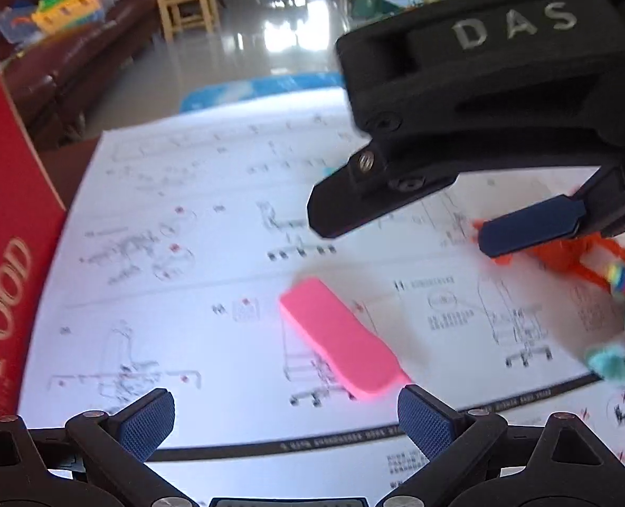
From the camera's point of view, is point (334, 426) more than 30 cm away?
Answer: No.
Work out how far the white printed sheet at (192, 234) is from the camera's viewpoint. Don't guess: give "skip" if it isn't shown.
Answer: 33.0 cm.
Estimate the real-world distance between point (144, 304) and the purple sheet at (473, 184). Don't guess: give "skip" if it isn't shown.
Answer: skip
